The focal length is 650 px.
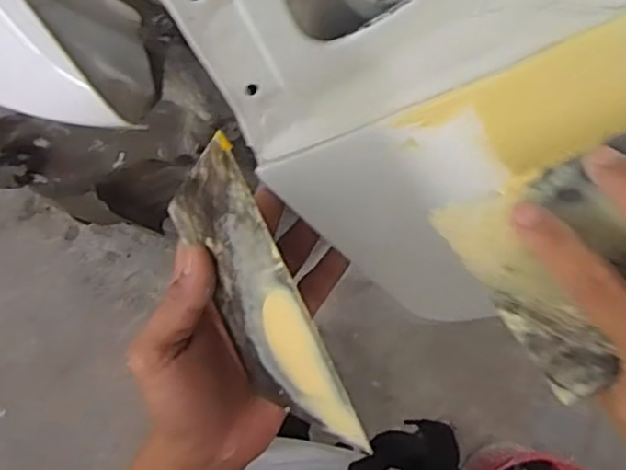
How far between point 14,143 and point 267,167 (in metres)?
0.42

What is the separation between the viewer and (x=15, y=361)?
1524mm

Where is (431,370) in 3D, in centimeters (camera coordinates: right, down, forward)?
(26.4, 30.0, 148.2)

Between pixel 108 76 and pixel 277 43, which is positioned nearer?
pixel 277 43

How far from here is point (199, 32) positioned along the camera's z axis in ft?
0.98

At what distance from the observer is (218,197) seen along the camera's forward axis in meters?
0.29

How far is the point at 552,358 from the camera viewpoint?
293mm

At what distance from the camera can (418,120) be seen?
13.05 inches

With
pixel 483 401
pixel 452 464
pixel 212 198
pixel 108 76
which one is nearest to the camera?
pixel 212 198

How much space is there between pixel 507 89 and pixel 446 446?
1.316 feet

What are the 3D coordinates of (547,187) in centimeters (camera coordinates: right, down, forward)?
(10.5, -2.2, 29.3)

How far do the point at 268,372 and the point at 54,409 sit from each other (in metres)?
1.40

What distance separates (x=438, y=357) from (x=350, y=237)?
3.876 feet

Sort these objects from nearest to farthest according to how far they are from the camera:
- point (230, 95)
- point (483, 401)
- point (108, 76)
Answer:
point (230, 95) < point (108, 76) < point (483, 401)

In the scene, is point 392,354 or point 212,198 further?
point 392,354

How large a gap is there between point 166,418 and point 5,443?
4.646 feet

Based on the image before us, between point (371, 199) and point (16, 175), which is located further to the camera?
point (16, 175)

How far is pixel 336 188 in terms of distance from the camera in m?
0.34

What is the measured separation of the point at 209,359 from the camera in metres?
0.35

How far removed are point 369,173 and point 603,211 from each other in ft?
0.37

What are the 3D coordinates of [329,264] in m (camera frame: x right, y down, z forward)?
(0.009, 0.016, 0.362)

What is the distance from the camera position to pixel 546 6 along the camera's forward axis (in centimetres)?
33.1

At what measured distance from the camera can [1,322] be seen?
1.52 metres
